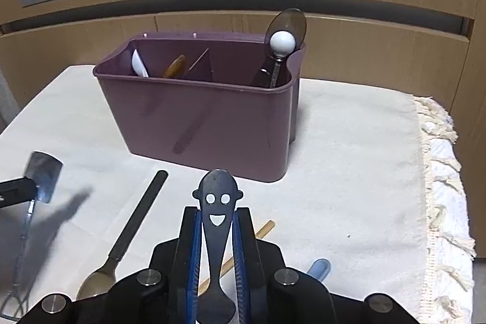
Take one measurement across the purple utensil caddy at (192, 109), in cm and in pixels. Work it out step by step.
True size ≈ 13.4 cm
Edge pixels: (181, 164), (208, 33)
Size in the image = √((208 − 181)² + (164 − 33)²) = 134 px
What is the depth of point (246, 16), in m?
0.39
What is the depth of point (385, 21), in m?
0.33
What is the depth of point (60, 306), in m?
0.06
